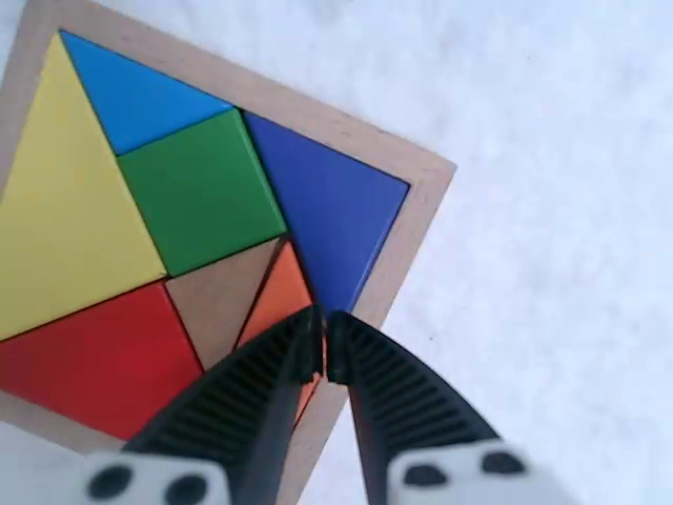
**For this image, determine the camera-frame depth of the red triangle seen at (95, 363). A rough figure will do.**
~13 centimeters.

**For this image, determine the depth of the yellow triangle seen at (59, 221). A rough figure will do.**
~13 centimeters.

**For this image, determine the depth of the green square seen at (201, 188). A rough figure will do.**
~12 centimeters.

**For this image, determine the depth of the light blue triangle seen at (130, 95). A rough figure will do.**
~12 centimeters.

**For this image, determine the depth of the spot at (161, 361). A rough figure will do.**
~13 centimeters.

